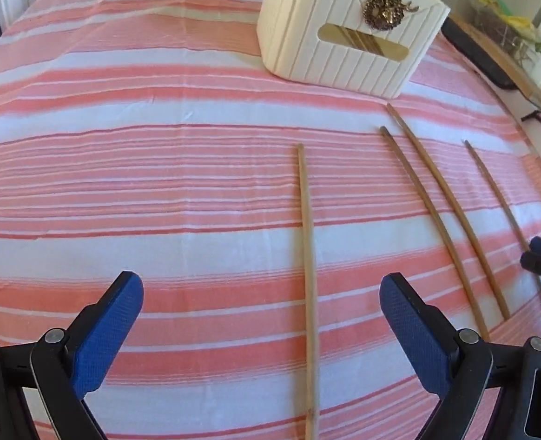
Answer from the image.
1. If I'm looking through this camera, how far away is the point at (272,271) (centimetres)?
15.6 centimetres
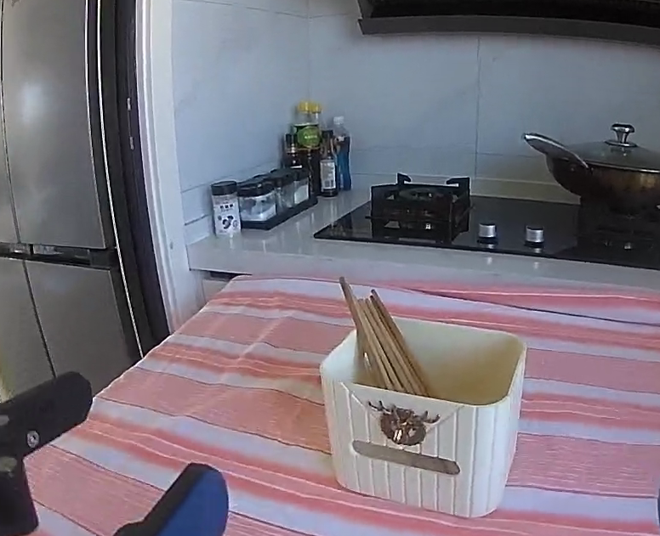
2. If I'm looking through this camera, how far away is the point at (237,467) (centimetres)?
50.2 centimetres
